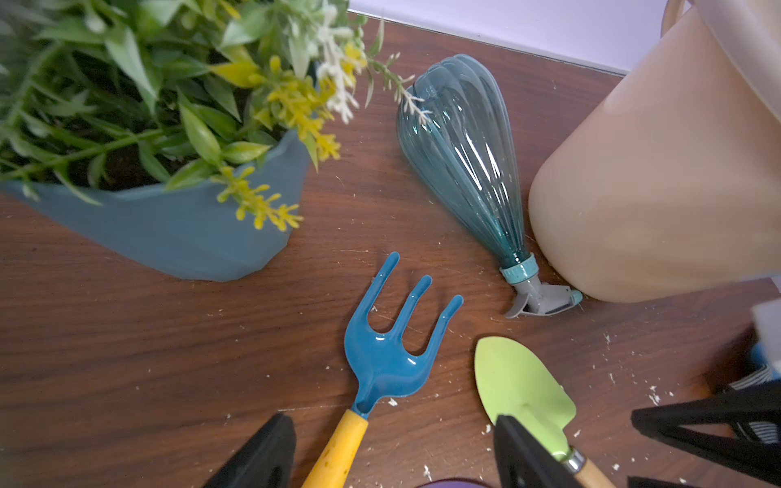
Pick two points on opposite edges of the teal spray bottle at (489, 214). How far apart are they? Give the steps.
Physical size ~ 22.4 cm
Edge pixels: (429, 68), (530, 315)
Apparent size = sqrt((530 - 429)**2 + (315 - 68)**2) = 267 px
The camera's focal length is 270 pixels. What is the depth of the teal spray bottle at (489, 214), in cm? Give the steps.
Depth = focal length * physical size / apparent size = 270 * 22.4 / 267 = 22.7 cm
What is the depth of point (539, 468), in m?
0.067
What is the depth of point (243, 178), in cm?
9.1
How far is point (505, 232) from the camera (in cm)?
24.3
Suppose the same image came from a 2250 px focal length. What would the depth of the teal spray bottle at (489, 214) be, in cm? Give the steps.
Depth = focal length * physical size / apparent size = 2250 * 22.4 / 267 = 188.8 cm
